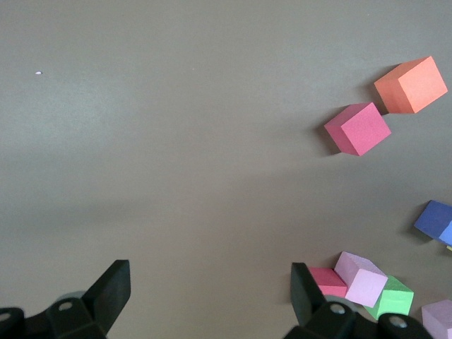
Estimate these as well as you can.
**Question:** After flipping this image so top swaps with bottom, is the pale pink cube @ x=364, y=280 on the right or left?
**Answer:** right

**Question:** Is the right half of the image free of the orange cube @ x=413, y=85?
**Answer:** no

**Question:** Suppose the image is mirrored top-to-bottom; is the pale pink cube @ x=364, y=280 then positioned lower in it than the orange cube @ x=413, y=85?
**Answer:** no

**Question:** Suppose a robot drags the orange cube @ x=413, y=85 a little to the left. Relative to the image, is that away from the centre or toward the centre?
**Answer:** toward the centre

